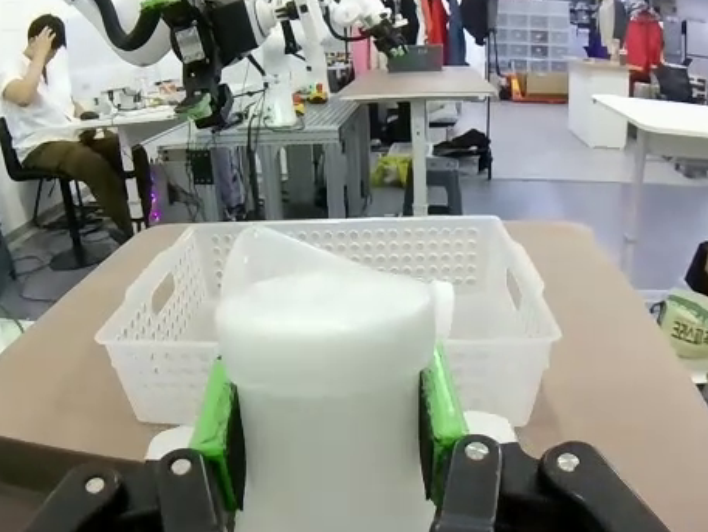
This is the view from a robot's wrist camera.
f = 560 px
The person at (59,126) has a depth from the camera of 223.5 cm.
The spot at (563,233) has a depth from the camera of 65.4 cm.
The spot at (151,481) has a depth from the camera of 10.1 cm.
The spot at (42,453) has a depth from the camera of 29.3 cm.
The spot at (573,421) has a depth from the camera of 35.0 cm.
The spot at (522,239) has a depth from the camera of 64.3 cm.
